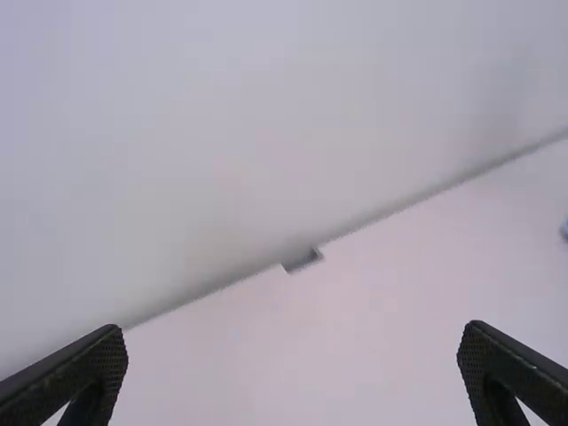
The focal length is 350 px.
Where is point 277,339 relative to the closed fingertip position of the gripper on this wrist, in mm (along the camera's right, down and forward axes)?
(-19, 127, 359)

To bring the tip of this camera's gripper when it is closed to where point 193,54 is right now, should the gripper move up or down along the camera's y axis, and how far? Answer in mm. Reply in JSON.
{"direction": "up", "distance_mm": 212}

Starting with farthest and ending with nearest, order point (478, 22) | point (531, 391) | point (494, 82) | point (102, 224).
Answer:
point (494, 82) > point (478, 22) > point (102, 224) > point (531, 391)

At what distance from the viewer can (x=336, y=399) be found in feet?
1.257

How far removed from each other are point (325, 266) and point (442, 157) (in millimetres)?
298

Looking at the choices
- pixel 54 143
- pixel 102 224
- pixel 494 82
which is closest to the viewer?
pixel 54 143

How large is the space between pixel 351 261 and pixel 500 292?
206 millimetres

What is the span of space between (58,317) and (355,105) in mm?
512

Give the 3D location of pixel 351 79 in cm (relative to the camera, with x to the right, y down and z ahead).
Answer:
(8.1, -18.6, 47.0)

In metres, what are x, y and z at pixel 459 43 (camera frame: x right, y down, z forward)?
(0.249, -0.257, 0.511)

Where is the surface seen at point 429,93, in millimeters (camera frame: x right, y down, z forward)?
(215, -191, 537)

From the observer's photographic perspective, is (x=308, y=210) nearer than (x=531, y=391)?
No

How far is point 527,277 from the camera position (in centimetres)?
47.1

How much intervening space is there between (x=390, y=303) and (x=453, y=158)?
325 mm

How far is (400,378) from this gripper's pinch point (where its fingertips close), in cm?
35.4

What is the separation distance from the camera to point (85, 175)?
0.397m

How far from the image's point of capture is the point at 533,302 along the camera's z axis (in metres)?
0.441

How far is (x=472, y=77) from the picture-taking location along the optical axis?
554 millimetres

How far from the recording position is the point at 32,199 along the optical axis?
0.387 meters

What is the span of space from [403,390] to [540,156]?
0.573m

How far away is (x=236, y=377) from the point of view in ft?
1.380

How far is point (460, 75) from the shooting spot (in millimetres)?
543

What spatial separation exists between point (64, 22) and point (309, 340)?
43.2cm

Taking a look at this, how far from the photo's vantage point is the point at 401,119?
540mm

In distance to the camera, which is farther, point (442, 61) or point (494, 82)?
point (494, 82)

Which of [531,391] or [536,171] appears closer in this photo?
[531,391]

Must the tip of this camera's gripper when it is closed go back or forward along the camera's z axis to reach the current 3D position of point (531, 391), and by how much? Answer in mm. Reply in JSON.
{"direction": "back", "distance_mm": 27}
